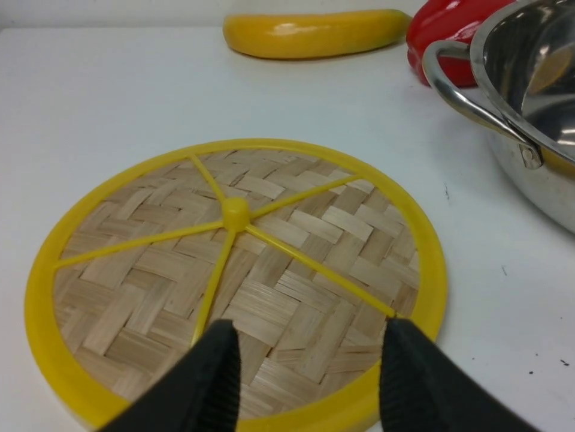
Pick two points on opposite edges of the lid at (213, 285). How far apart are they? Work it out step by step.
Physical size ≈ 21.3 cm
Edge pixels: (29, 285), (445, 285)
Apparent size = 445 - 29 = 416 px
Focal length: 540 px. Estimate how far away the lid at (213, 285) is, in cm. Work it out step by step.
Distance from the camera = focal length × physical size / apparent size = 540 × 21.3 / 416 = 27.6 cm
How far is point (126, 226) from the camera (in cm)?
29.8
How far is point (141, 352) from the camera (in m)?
0.243
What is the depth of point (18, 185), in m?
0.362
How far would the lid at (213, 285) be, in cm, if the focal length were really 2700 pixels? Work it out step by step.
Distance from the camera = focal length × physical size / apparent size = 2700 × 21.3 / 416 = 138.2 cm
